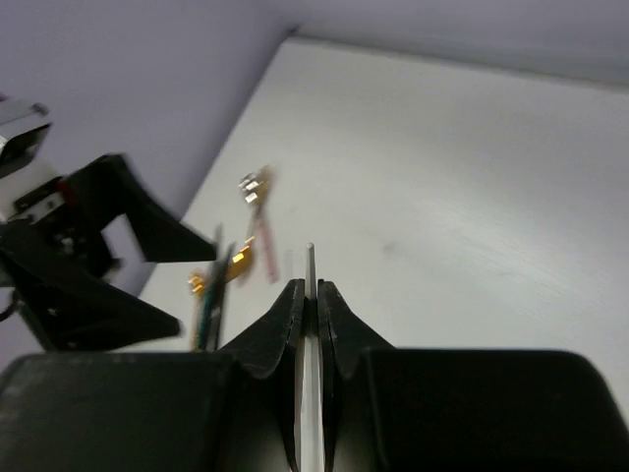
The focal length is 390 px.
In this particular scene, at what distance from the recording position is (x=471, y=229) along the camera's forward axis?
0.432 meters

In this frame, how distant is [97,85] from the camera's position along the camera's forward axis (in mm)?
653

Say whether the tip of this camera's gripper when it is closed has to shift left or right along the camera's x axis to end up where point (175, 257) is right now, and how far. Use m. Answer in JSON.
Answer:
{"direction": "left", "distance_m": 0.113}

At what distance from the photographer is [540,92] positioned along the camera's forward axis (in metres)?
0.428

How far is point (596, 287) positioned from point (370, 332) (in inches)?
13.68

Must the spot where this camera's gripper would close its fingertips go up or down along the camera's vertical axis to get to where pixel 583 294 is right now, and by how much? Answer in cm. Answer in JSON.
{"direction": "down", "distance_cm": 3.4}

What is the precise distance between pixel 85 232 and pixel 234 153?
55.9 cm

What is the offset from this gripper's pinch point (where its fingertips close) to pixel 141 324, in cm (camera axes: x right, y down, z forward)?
(-10.6, 3.5, 9.2)

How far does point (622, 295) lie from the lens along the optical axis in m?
0.328

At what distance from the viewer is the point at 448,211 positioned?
0.456 m

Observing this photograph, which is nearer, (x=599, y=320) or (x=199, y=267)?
(x=599, y=320)

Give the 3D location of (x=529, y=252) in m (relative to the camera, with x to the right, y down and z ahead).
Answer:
(0.219, 0.018, 0.386)

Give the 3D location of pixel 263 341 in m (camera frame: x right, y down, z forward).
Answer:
(-0.010, 0.024, 0.086)

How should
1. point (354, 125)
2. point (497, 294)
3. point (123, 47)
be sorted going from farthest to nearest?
point (123, 47) → point (354, 125) → point (497, 294)

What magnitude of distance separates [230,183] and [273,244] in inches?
8.32

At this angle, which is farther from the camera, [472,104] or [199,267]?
[199,267]

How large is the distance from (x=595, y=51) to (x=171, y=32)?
63.3 centimetres

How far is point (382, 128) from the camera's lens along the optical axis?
56.3 cm

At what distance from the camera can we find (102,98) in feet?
2.184

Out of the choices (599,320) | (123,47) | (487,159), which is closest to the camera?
(599,320)

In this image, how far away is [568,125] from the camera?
15.68 inches

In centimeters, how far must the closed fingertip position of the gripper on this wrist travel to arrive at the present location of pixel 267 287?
47.8

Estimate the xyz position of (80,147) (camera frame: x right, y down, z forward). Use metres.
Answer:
(-0.410, -0.155, 0.680)

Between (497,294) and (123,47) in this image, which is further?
(123,47)

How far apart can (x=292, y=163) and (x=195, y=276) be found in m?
0.294

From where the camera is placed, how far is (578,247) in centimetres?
36.0

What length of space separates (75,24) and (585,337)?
78.6 cm
